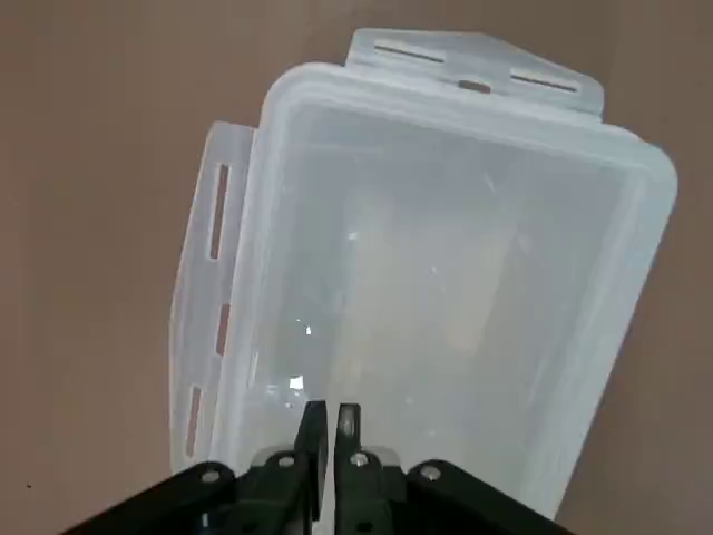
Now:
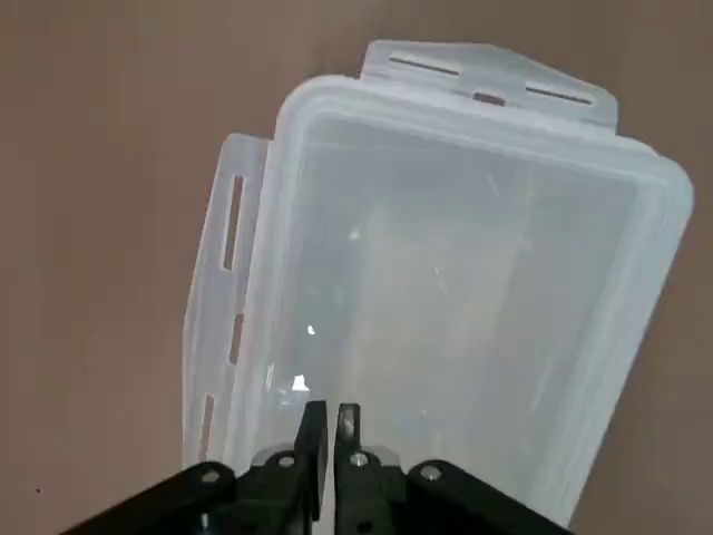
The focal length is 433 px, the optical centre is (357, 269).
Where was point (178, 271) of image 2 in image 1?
[164, 262]
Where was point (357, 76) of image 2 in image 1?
[342, 63]
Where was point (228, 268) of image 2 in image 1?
[215, 257]
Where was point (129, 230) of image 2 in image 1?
[113, 220]
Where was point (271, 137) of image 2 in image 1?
[256, 125]
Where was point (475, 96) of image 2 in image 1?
[460, 84]
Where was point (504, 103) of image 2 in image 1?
[490, 90]
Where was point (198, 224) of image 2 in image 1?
[184, 214]
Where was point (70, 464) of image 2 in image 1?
[56, 457]
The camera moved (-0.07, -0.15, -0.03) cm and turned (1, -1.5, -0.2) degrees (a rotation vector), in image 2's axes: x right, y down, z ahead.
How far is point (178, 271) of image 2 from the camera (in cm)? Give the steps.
In image 1: (164, 262)
Lens distortion: small
Corrected for the turn = (164, 262) rotated by (-1, 1.5, 0.2) degrees = (177, 269)
Shift in y = 269 − 271 = -2 px, too small to triangulate
Estimated depth ≈ 29.3 cm
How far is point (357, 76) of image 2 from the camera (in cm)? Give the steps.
In image 1: (342, 63)
Lens distortion: small
Corrected for the turn = (342, 63) rotated by (-1, 1.5, 0.2) degrees = (354, 72)
Shift in y = 72 − 76 = -4 px, too small to triangulate
Estimated depth ≈ 25.7 cm
